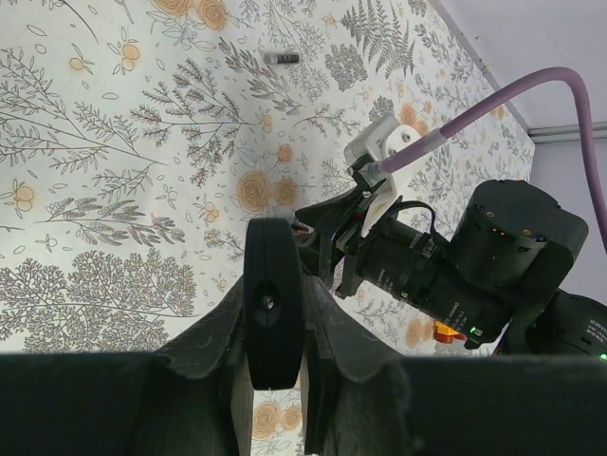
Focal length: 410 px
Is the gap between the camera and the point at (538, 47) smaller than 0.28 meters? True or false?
false
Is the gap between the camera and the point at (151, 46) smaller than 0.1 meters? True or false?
false
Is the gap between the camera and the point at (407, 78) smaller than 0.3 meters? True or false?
false
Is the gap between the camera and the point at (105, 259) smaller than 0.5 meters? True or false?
true
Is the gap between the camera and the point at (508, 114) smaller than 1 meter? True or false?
true
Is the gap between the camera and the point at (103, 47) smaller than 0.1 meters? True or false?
false
